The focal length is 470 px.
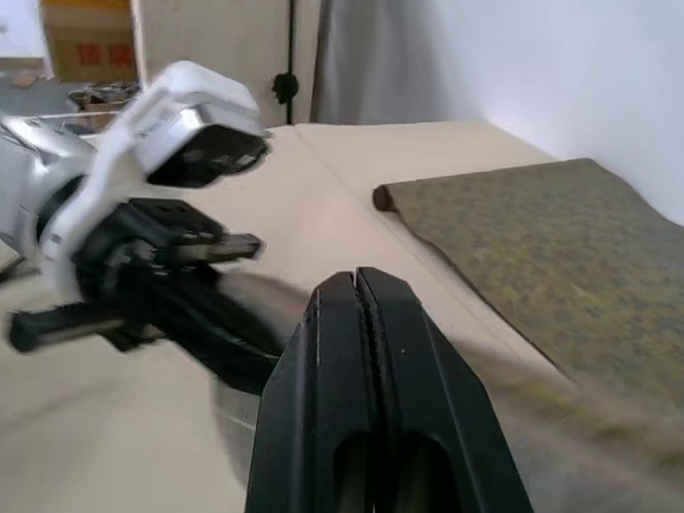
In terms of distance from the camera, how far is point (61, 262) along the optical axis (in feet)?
0.599

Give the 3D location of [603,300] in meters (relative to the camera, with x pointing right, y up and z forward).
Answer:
(0.233, -0.039, 0.416)

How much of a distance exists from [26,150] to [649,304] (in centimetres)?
47.0

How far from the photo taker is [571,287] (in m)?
0.430

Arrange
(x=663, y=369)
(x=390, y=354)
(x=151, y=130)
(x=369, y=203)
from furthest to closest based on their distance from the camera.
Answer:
(x=369, y=203)
(x=663, y=369)
(x=151, y=130)
(x=390, y=354)

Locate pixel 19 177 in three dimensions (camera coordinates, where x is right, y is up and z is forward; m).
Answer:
(-0.138, 0.034, 0.195)

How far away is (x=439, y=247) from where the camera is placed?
1.547ft

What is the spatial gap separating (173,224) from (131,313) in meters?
0.038

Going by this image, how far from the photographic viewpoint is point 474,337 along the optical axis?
37.9 cm

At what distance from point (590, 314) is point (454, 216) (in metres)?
0.179

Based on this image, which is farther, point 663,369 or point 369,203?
point 369,203

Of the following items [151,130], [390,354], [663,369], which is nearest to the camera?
[390,354]

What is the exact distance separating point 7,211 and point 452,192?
0.460 m

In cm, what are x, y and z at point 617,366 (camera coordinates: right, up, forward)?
(21.1, -8.4, 35.9)

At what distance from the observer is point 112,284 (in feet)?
0.599

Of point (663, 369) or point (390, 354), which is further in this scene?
point (663, 369)

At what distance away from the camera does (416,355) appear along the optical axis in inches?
2.69

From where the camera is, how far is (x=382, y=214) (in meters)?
0.533

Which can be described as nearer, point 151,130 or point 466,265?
point 151,130

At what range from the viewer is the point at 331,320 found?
0.245 feet

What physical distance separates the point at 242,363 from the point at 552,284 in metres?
0.360

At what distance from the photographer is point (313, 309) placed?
78 millimetres
